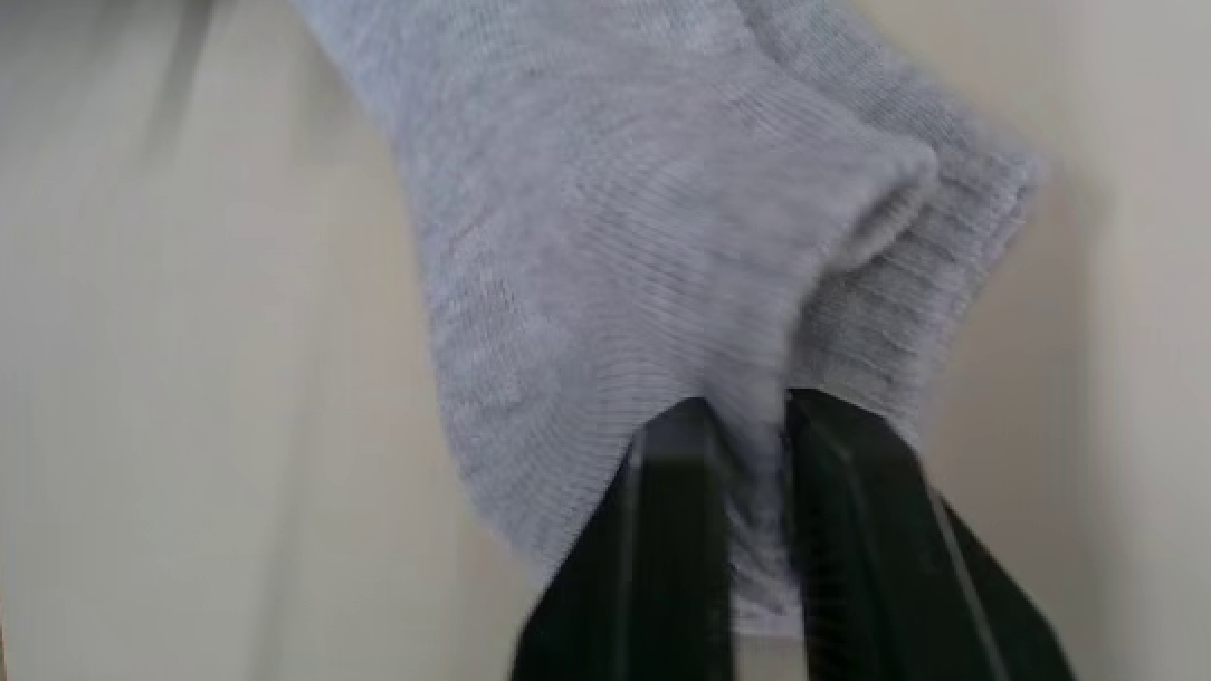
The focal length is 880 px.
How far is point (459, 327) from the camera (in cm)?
12.9
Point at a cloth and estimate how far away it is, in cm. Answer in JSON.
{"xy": [687, 186], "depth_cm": 10.9}
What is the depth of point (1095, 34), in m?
0.12
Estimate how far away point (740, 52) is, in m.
0.13
